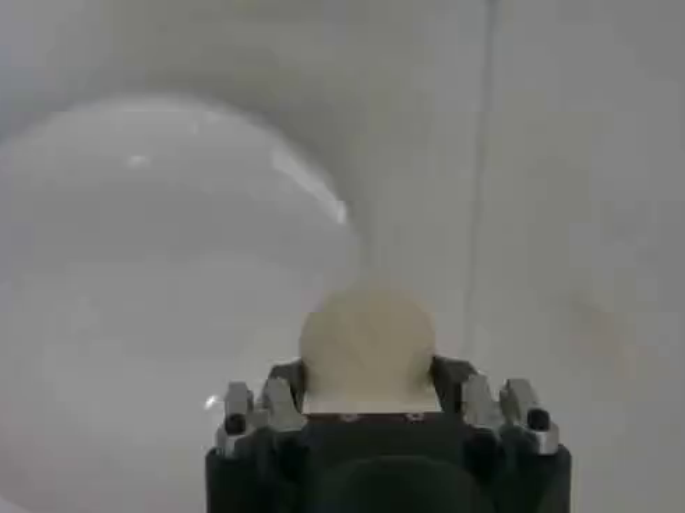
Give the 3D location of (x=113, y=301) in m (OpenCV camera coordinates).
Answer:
(-0.166, 0.033, 0.330)

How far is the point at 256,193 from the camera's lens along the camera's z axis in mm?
370

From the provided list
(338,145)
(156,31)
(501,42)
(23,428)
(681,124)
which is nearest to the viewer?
(23,428)

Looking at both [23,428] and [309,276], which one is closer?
[23,428]

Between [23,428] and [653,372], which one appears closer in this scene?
[23,428]

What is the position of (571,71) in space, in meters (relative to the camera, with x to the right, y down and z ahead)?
(0.251, -0.203, 0.494)

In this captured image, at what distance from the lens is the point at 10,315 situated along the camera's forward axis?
30.2 centimetres

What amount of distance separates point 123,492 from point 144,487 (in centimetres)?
1.4

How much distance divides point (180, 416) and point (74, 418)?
72 millimetres

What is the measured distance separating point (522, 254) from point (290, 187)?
25.8 centimetres

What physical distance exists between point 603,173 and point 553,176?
0.080m

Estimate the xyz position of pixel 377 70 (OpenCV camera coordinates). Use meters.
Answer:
(0.033, -0.174, 0.427)

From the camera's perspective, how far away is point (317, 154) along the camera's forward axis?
1.316 ft

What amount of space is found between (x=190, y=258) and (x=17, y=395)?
14.5 cm

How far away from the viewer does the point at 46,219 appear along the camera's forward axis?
12.19 inches

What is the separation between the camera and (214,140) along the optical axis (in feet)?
1.139

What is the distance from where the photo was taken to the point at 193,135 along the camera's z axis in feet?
1.119

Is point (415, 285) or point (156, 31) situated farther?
point (415, 285)

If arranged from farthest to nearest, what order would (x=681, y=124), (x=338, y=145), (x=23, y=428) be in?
(x=681, y=124), (x=338, y=145), (x=23, y=428)

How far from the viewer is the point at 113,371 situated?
331mm

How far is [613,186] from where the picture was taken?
0.529 metres

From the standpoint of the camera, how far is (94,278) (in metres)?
0.324

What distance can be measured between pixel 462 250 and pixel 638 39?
340mm
